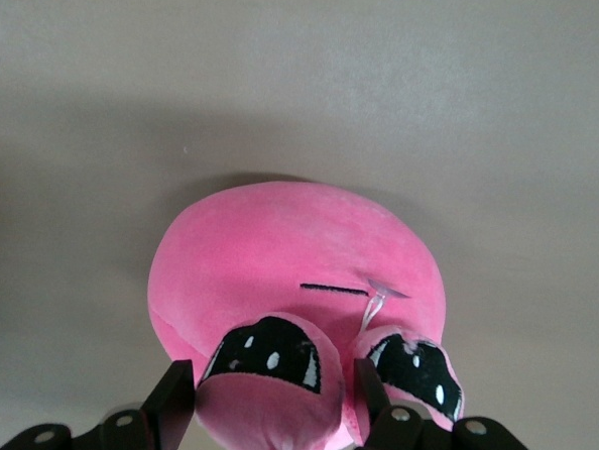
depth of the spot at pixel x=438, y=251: 12.1 inches.
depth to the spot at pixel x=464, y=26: 10.2 inches.
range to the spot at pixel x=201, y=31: 10.1 inches.
